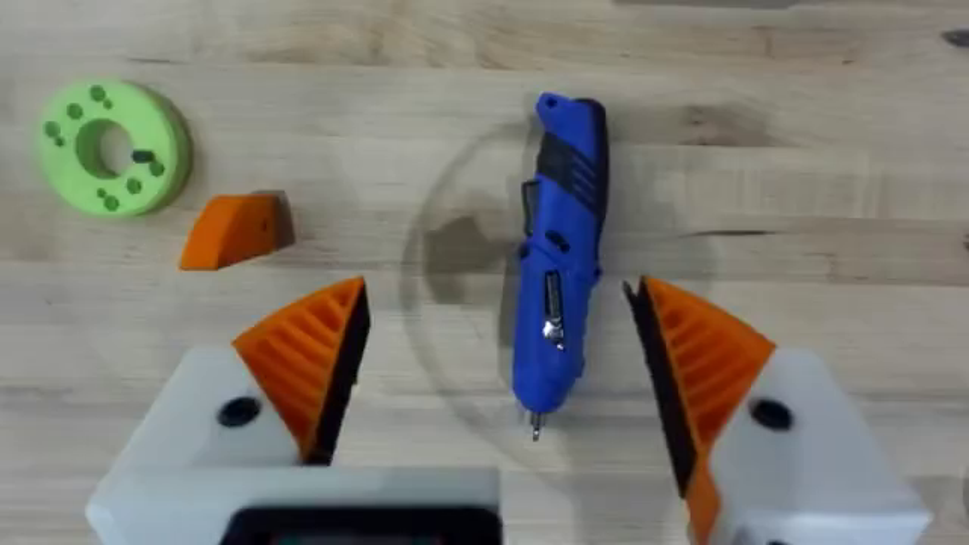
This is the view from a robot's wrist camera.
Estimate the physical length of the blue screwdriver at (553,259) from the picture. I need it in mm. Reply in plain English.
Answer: Tip to tip, the blue screwdriver at (553,259) measures about 197 millimetres.
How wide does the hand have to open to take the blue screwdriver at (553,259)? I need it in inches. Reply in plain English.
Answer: For the blue screwdriver at (553,259), the width is 2.0 inches.
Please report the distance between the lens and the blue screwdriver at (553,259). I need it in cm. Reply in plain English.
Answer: From the viewpoint of this photo, the blue screwdriver at (553,259) is 34.3 centimetres away.
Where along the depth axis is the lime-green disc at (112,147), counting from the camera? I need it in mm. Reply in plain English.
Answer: From where the picture was taken, the lime-green disc at (112,147) is about 372 millimetres away.
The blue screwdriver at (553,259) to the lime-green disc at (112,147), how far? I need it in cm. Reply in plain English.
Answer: The actual distance between the blue screwdriver at (553,259) and the lime-green disc at (112,147) is close to 30.4 centimetres.
